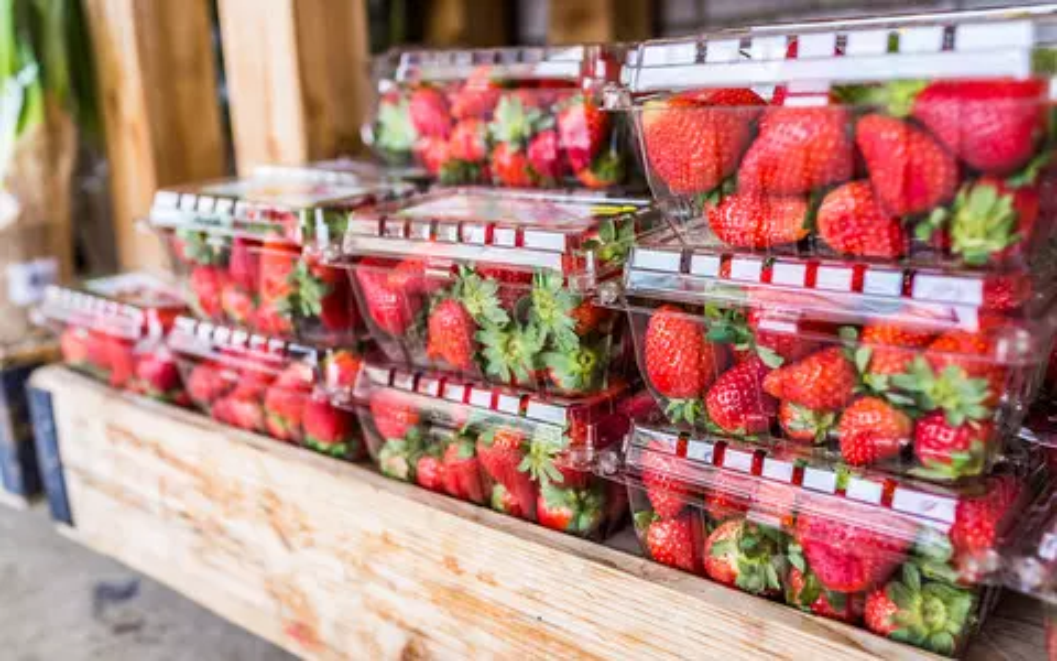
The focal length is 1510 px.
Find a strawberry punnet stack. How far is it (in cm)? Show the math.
Position in the image: (269, 298)
Opposite edges: (260, 170), (285, 441)
Size in pixels = √((285 − 260)² + (441 − 170)²) = 272 px
Real size ≈ 16.8 cm
Distance from the camera = focal length × real size ÷ size in pixels = 1510 × 16.8 ÷ 272 = 93.3 cm
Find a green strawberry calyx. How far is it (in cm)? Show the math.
Position in the image: (945, 391)
Opposite edges: (892, 375), (989, 410)
Size in pixels = √((989 − 892)² + (410 − 375)²) = 103 px
Real size ≈ 4.3 cm
Distance from the camera = focal length × real size ÷ size in pixels = 1510 × 4.3 ÷ 103 = 63.0 cm
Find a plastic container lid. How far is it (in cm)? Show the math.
Position in the image: (835, 499)
Opposite edges: (628, 454), (1003, 534)
Size in pixels = √((1003 − 628)² + (534 − 454)²) = 383 px
Real size ≈ 17.1 cm
Distance from the camera = focal length × real size ÷ size in pixels = 1510 × 17.1 ÷ 383 = 67.4 cm
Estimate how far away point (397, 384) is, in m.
0.840
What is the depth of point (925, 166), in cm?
62.0
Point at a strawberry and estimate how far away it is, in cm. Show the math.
Position in the image: (985, 120)
Opposite edges: (912, 109), (1044, 128)
Size in pixels = √((1044 − 912)² + (128 − 109)²) = 133 px
Real size ≈ 5.4 cm
Distance from the camera = focal length × real size ÷ size in pixels = 1510 × 5.4 ÷ 133 = 61.3 cm
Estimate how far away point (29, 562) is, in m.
1.131
